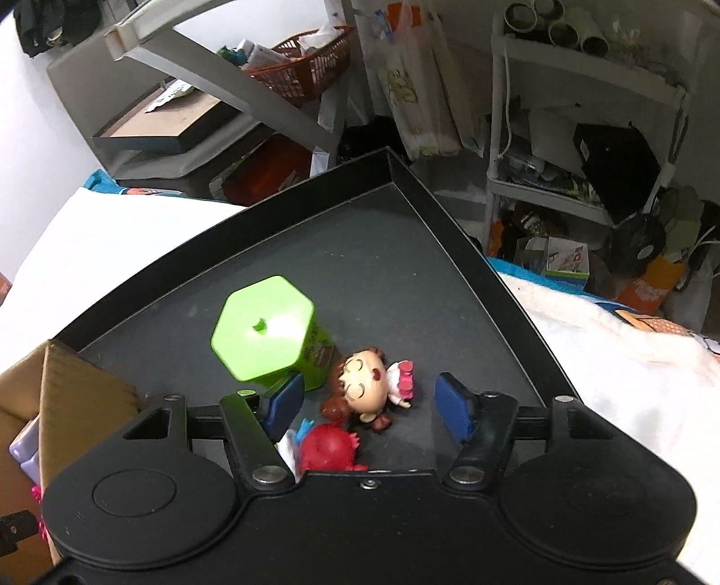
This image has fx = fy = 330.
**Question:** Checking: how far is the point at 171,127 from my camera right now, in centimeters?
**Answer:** ~48.7 cm

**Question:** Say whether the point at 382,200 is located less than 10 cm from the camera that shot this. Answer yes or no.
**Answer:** no

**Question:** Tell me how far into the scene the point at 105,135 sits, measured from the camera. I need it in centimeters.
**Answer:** ~48.8 cm

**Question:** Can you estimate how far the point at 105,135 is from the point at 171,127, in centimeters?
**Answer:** ~20.4 cm

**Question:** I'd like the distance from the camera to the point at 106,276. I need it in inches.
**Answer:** ~11.2 in

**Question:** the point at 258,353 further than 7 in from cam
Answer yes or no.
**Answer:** no

